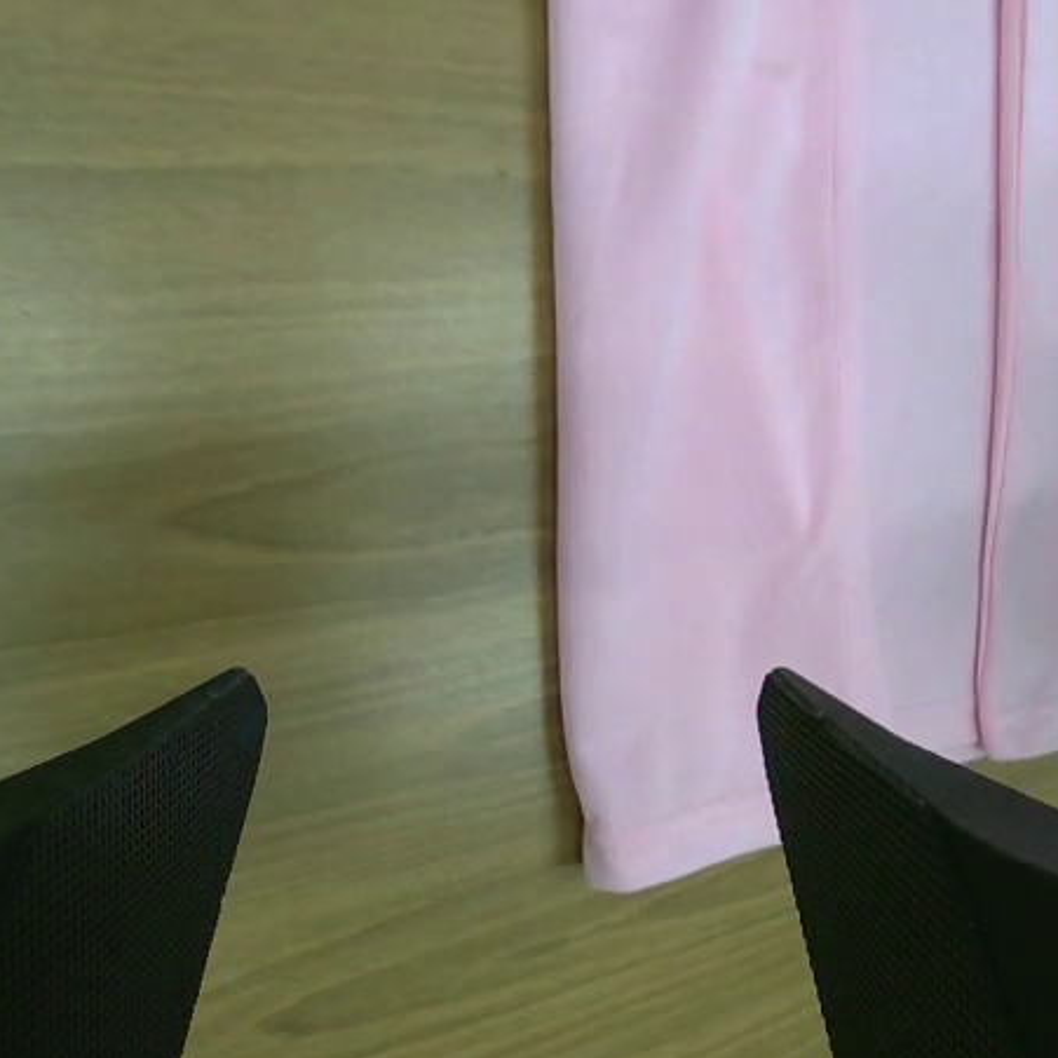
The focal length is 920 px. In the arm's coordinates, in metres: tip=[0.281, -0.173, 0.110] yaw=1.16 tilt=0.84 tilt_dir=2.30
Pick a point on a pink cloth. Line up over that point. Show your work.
Pink cloth: pixel (873, 235)
Spot straight below the gripper: (358, 602)
Error right in the image ≈ 0.162 m
Error up in the image ≈ 0.104 m
Image right, in the arm's axes = (cos(yaw), sin(yaw)) = (cos(1.16), sin(1.16)) = (0.399, 0.917)
Image up, in the arm's axes = (-sin(yaw), cos(yaw)) = (-0.917, 0.399)
Move = error right × image right + error up × image up = 0.162 × (0.399, 0.917) + 0.104 × (-0.917, 0.399) = (-0.031, 0.190) m
Goal = tip + move = (0.281, -0.173) + (-0.031, 0.190) = (0.250, 0.017) m
Distance to move = √((-0.031)² + 0.190²) = 0.193 m
Lined up already (within 0.02 m)? 0.193 ≥ 0.02, so no
